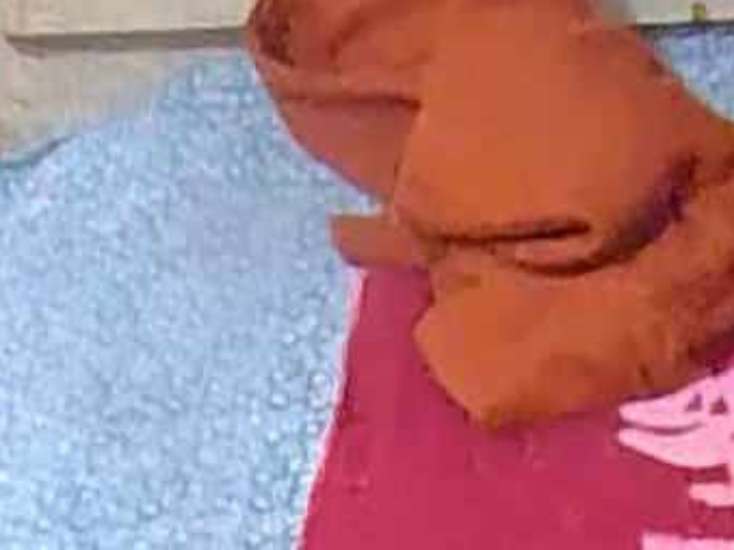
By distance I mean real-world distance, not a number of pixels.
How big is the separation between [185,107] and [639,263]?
1.160ft

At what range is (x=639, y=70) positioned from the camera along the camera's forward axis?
1041 millimetres

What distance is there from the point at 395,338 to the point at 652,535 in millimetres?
202

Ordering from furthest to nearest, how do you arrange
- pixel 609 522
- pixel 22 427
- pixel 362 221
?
1. pixel 362 221
2. pixel 22 427
3. pixel 609 522

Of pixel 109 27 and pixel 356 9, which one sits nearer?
pixel 356 9

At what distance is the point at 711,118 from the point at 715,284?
0.199 m

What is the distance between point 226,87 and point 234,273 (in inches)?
6.71

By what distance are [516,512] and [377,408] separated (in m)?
0.108

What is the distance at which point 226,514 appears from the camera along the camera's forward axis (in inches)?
30.71

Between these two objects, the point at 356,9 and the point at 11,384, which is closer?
the point at 11,384

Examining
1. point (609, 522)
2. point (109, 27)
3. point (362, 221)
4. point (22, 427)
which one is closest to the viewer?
point (609, 522)

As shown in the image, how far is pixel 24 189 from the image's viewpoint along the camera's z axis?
1.103 meters

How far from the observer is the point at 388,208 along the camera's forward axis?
3.100 ft

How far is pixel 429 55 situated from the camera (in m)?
1.042

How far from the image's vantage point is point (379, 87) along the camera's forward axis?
1.031 meters

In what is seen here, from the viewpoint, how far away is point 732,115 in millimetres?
1044

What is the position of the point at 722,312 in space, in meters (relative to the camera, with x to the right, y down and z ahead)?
(0.187, 0.020, 0.862)

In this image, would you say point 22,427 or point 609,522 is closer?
point 609,522

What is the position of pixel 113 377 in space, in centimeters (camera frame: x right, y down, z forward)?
(-13.4, 5.5, 88.5)

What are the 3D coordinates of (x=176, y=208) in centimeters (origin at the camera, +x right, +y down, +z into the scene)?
(-11.4, -3.9, 100.7)

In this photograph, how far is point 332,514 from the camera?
0.784 m

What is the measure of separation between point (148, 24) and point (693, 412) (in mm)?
532

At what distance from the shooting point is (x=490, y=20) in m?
1.024
